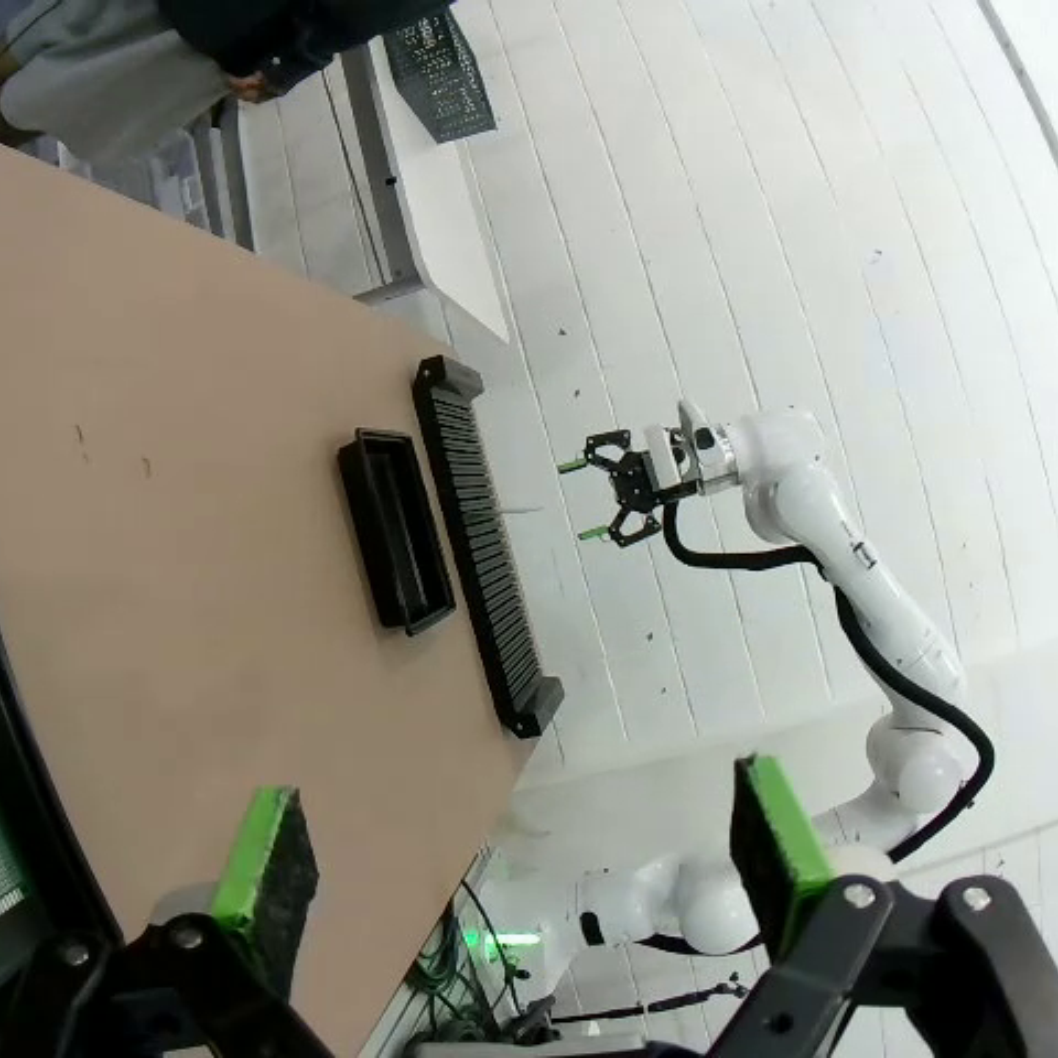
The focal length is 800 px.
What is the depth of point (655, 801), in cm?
209.9
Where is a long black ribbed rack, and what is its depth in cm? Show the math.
Position in the image: (446, 386)
Opposite edges: (439, 358), (537, 735)
Apparent size = √((537 − 439)² + (735 − 358)²) = 390 px
Actual size ≈ 47.7 cm
Distance from the camera = focal length × actual size ÷ apparent size = 800 × 47.7 ÷ 390 = 97.8 cm
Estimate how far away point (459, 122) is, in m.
1.44
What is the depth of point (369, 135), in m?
1.16
